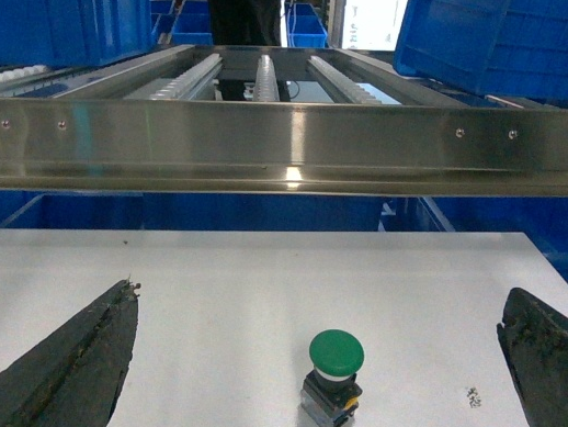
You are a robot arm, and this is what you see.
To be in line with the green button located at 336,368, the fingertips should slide 29 millimetres to the right.
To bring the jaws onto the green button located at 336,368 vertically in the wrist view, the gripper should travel 183 millimetres down.
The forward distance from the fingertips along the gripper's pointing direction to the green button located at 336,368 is 126 millimetres.
